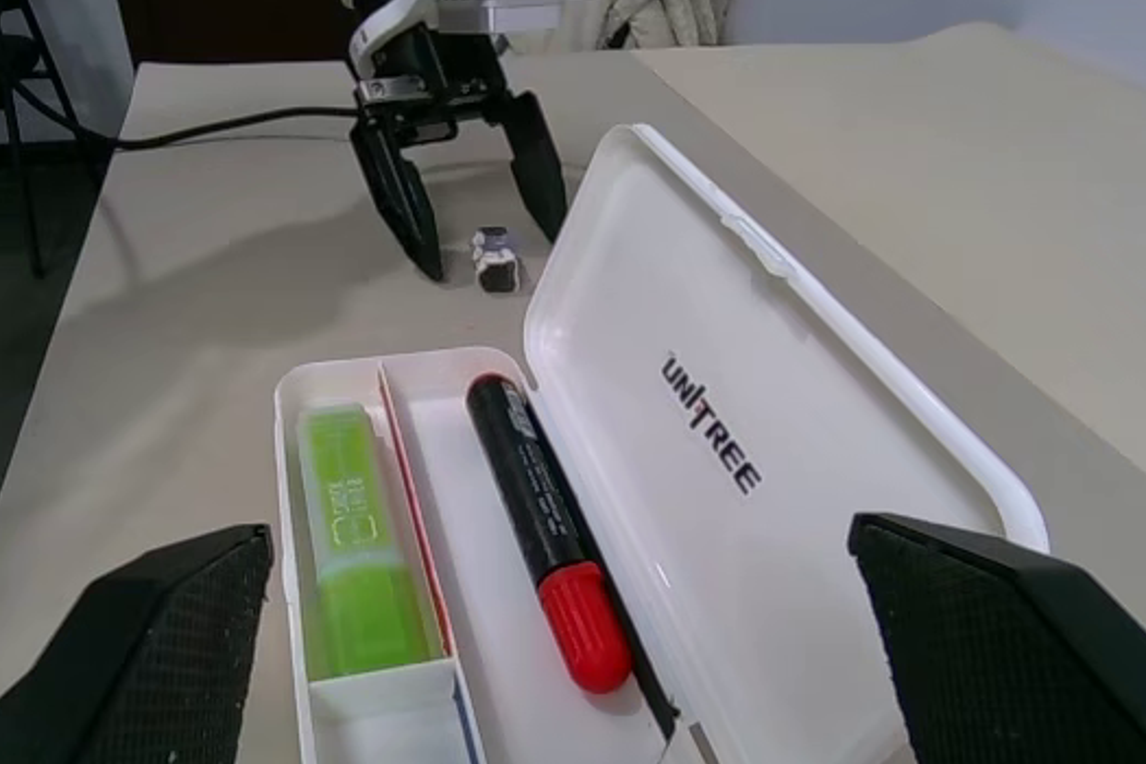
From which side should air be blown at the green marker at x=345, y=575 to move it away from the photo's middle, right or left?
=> right
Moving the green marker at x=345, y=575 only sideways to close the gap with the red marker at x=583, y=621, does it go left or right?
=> right
